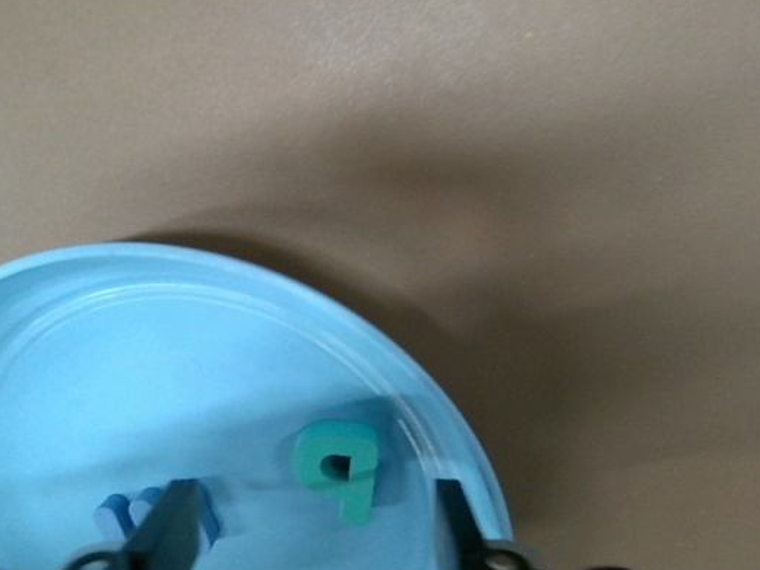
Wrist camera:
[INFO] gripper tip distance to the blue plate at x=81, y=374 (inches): 3
